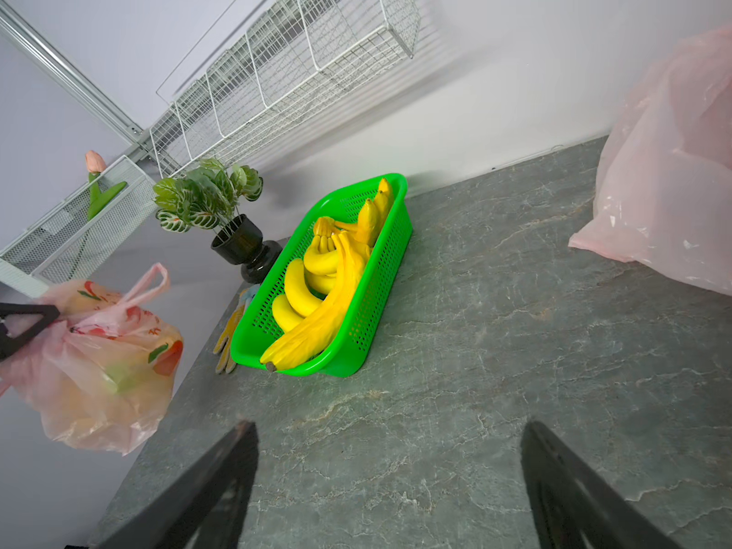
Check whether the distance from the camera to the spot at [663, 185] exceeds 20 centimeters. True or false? true
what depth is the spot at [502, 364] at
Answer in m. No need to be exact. 0.35 meters
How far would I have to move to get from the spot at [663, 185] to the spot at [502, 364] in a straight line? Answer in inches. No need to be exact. 9 inches
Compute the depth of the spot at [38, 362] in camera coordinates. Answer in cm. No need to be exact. 40 centimeters
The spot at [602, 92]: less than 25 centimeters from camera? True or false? false
